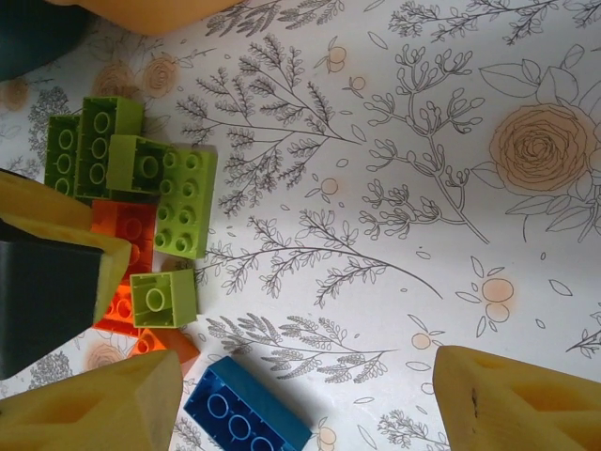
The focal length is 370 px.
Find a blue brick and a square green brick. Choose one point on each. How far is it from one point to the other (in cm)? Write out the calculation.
Blue brick: at (237, 411), depth ≈ 19.2 cm
Square green brick: at (163, 296), depth ≈ 20.8 cm
Offset in the image plane ≈ 7.3 cm
Depth offset = 20.8 - 19.2 = 1.6 cm
Total distance = sqrt(offset in the image plane^2 + depth offset^2) = sqrt(7.3^2 + 1.6^2) = 7.5 cm
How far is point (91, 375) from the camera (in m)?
0.076
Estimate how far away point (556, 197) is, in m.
0.156
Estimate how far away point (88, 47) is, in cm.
26.1
